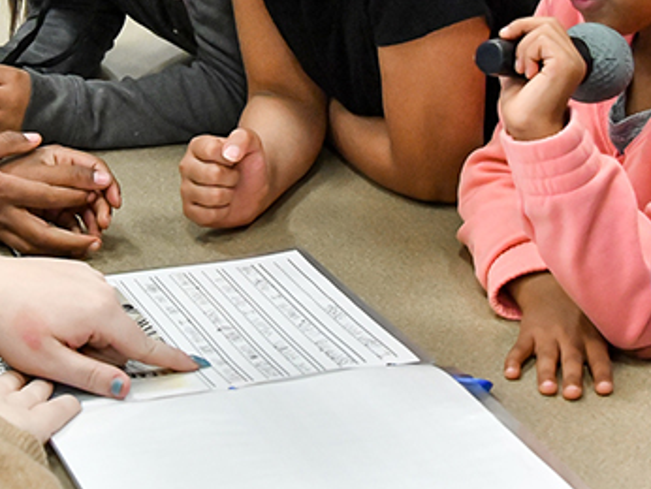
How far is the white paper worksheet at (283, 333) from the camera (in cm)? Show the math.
Opposite edges: (131, 395), (419, 356)
Actual size ≈ 22.1 cm
Apparent size = √((419 - 131)² + (395 - 356)²) = 291 px
Focal length ≈ 1650 px
Depth = focal length × actual size / apparent size = 1650 × 22.1 / 291 = 125.3 cm
